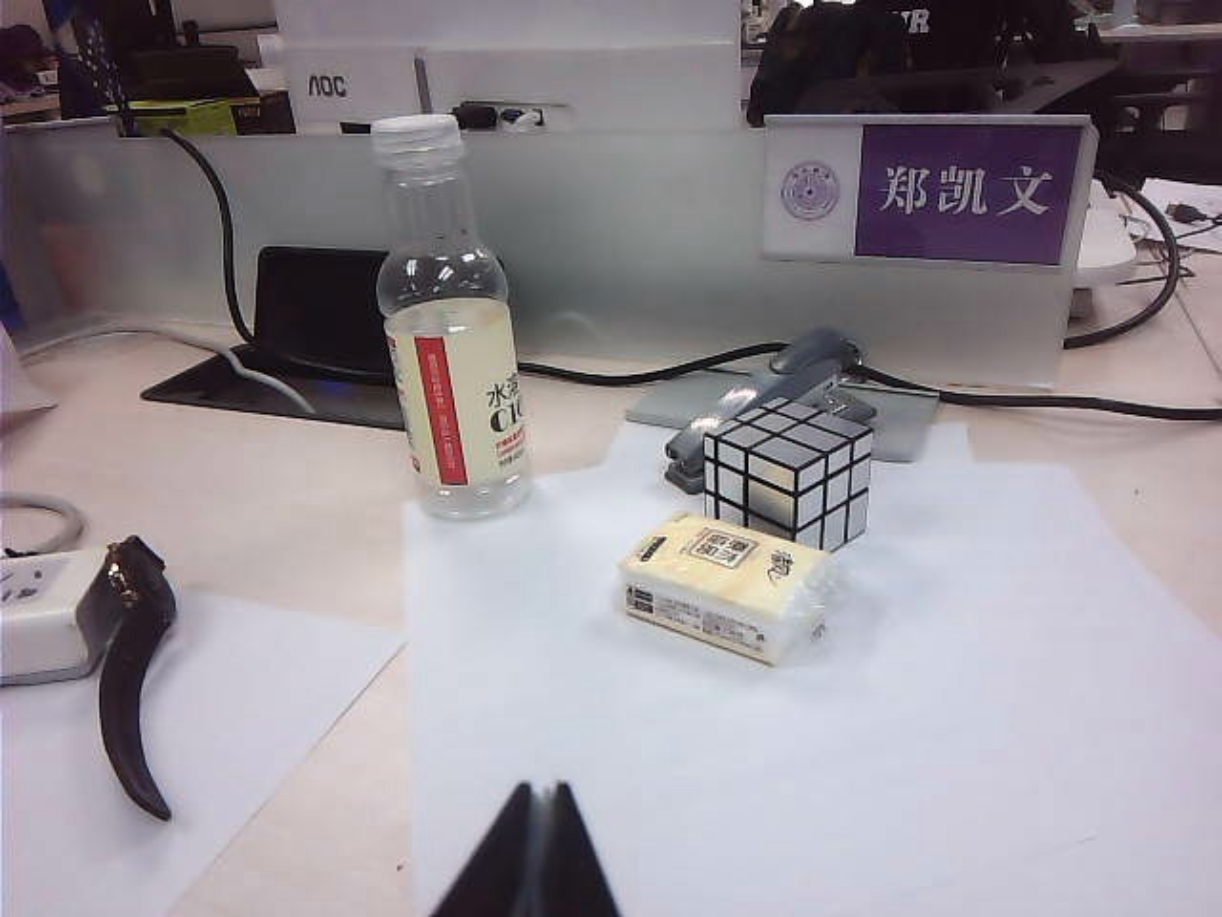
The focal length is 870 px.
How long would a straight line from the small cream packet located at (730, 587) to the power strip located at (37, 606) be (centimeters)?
29.1 cm

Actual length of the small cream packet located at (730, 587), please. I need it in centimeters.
8.7 cm

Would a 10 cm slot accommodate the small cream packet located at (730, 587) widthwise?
Yes

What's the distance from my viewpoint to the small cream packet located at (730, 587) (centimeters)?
35.6 cm

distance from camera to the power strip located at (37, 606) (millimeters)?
367 mm

